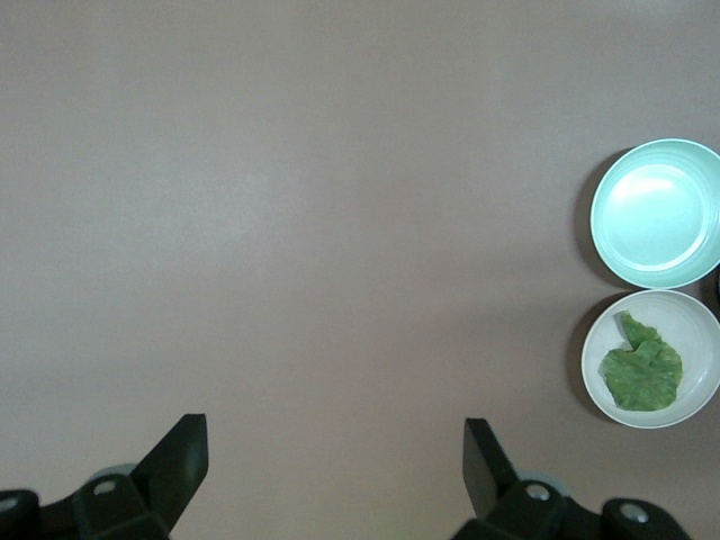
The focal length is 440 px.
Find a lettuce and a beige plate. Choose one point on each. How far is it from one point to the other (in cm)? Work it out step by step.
Lettuce: at (641, 369), depth ≈ 61.2 cm
Beige plate: at (686, 321), depth ≈ 60.5 cm
Gap in the image plane ≈ 9.1 cm
Depth gap = 61.2 - 60.5 = 0.7 cm
Straight-line distance = √(gap in the image plane² + depth gap²) = √(9.1² + 0.7²) = 9.1 cm
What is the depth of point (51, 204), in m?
0.605
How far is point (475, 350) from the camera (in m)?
0.623
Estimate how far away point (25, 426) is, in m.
0.642
